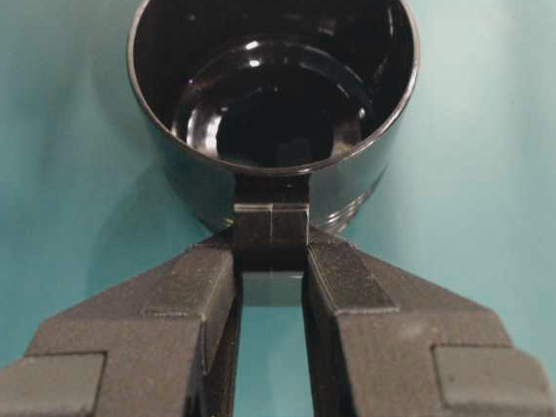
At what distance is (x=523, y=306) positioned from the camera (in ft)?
0.638

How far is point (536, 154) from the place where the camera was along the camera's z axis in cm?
21.1

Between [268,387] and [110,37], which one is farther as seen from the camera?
[110,37]

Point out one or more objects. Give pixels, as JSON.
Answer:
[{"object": "cup holder", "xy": [274, 77]}]

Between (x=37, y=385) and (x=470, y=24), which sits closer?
(x=37, y=385)

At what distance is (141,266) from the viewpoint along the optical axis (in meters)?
0.199

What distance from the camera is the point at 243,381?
0.614 feet

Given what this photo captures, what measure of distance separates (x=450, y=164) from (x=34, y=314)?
0.473 ft

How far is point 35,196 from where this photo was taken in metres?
0.207

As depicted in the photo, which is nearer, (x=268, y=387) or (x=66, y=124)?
(x=268, y=387)

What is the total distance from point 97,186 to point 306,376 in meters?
0.093

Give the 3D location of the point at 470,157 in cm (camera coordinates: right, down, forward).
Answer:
(6.6, -1.7, 21.0)

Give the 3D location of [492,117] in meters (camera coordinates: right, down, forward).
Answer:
(0.075, -0.032, 0.215)

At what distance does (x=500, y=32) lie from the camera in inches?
8.92

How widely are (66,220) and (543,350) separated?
0.517 ft

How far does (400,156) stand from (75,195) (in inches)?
4.35

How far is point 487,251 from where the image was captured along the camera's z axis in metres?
0.200

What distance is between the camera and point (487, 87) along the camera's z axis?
0.719 ft
